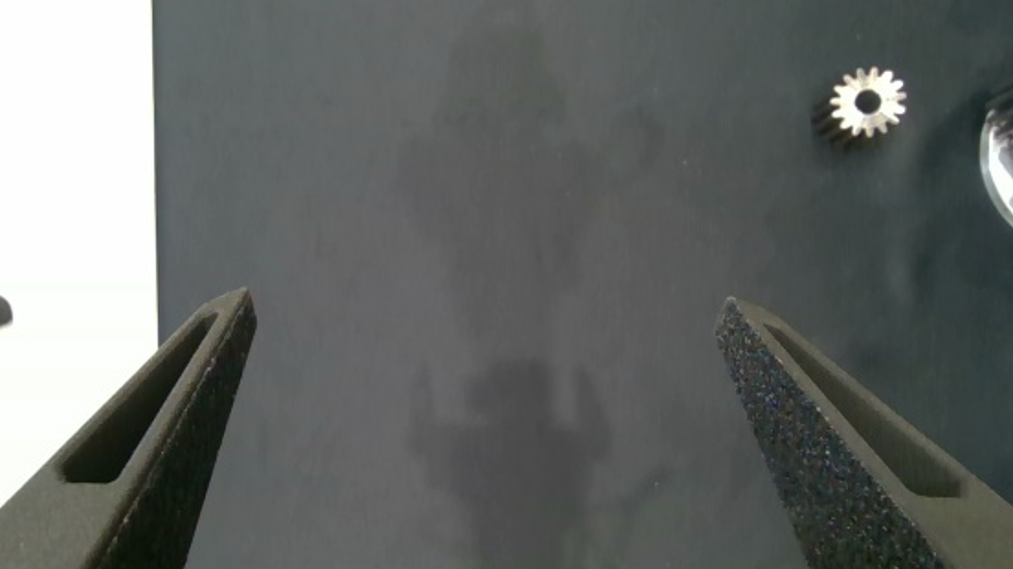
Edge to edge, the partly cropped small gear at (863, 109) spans 4.0 centimetres.
